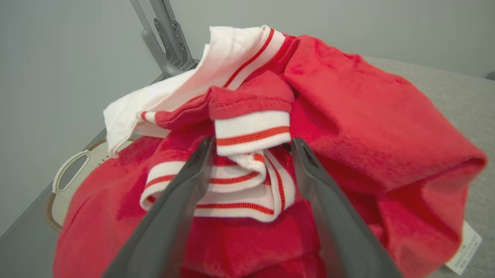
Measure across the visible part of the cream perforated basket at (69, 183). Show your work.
Real span: about 20.4 cm
Edge pixels: (47, 218), (98, 141)
Span in pixels = sqrt((98 - 47)^2 + (218 - 141)^2) = 92 px
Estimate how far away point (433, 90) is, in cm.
19.7
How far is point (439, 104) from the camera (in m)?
0.182
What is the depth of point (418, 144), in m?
0.080
